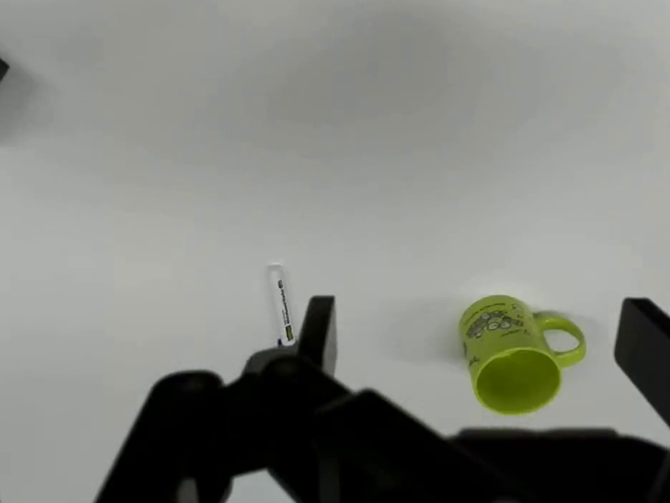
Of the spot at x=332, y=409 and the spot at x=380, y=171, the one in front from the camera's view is the spot at x=332, y=409.
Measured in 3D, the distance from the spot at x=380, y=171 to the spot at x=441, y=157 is 5.9cm.
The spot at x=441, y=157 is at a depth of 49.6cm.
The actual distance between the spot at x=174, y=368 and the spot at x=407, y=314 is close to 28.0cm.
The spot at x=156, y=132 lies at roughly 50.7cm from the camera.
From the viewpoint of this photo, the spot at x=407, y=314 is 58.0cm away.
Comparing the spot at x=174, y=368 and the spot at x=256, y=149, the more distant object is the spot at x=174, y=368.
